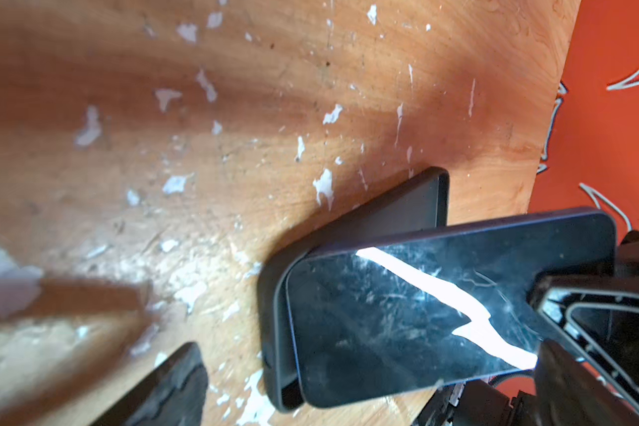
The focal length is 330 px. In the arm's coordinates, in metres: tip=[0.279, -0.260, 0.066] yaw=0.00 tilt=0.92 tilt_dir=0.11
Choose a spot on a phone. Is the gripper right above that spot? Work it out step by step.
Phone: pixel (412, 312)
Spot straight below the gripper: (247, 280)
Offset right in the image ≈ 0.050 m
Offset up in the image ≈ -0.028 m
Image right, in the arm's axes = (cos(yaw), sin(yaw)) = (cos(0.00), sin(0.00)) = (1.000, 0.000)
Image up, in the arm's axes = (-sin(yaw), cos(yaw)) = (0.000, 1.000)
Move = offset right · image right + offset up · image up = 0.050 · (1.000, 0.000) + (-0.028) · (0.000, 1.000) = (0.050, -0.028) m
Goal = tip + move = (0.279, -0.260) + (0.050, -0.028) = (0.329, -0.288) m
Length of the move = √(0.050² + (-0.028)²) = 0.057 m
Lined up (within 0.02 m)? 0.057 ≥ 0.02, so no
